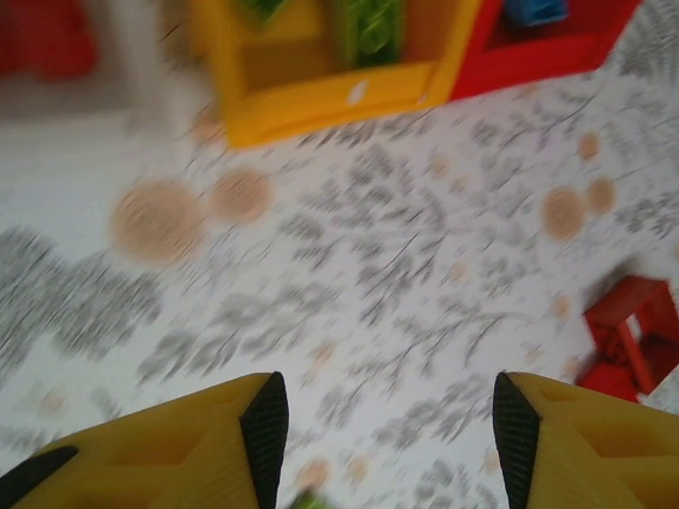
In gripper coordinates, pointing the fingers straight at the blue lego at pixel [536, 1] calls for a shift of 9.2 cm right and 7.2 cm up.
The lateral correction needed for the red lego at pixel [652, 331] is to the right.
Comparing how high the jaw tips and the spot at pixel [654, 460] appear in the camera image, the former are higher.
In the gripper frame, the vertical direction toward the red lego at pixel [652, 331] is down.
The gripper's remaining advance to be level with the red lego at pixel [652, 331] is 22.3 cm.
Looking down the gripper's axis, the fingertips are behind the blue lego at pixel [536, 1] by 24.6 cm.
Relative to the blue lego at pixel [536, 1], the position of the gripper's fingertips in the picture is lower.
